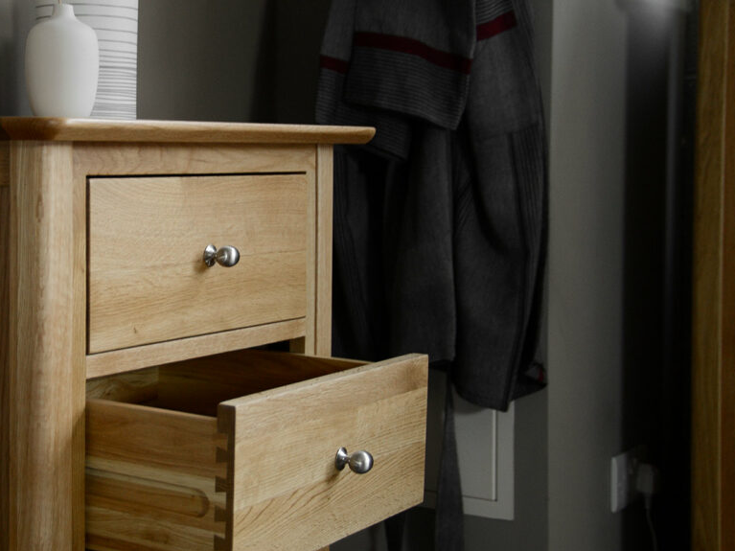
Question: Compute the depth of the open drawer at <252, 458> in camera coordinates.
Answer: roughly 183 cm

